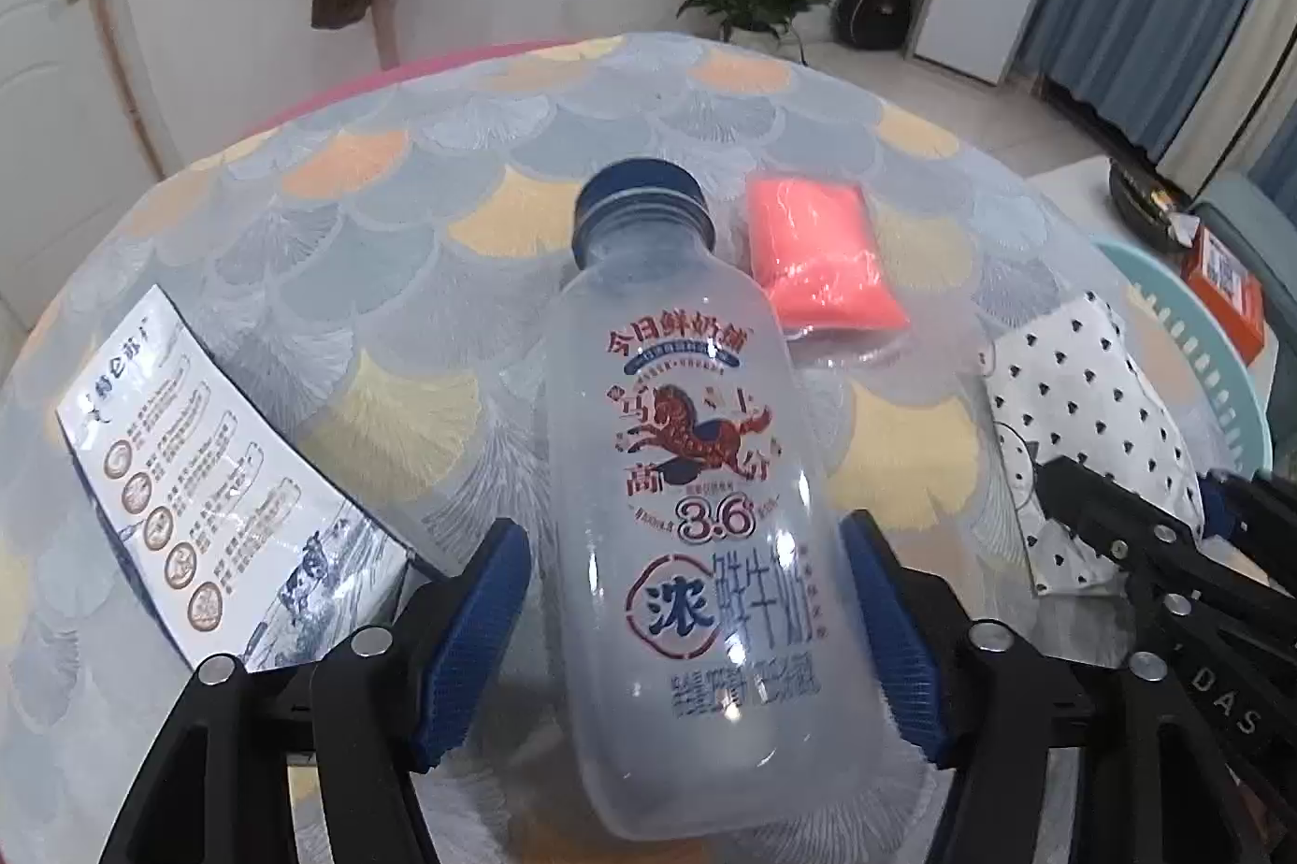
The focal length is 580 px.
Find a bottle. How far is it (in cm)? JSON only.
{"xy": [696, 510], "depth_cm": 9.6}
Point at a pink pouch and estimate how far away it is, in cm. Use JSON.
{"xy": [823, 266], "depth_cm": 16.9}
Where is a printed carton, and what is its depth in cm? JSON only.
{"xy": [210, 499], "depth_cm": 8.7}
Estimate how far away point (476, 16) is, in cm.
131.9
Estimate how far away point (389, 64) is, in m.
1.114
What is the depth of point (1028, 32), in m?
2.003
